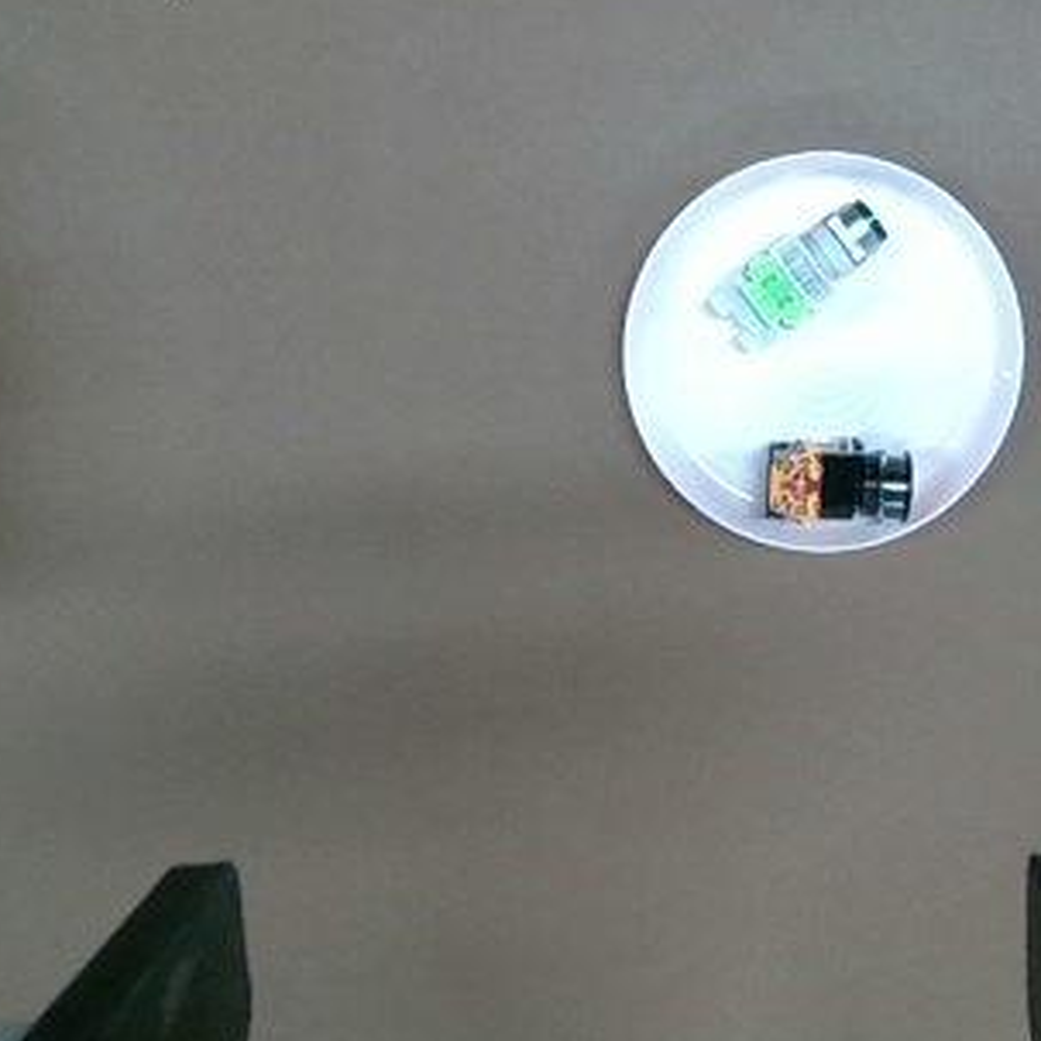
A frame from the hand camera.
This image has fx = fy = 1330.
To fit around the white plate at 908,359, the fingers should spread 7.3 inches.
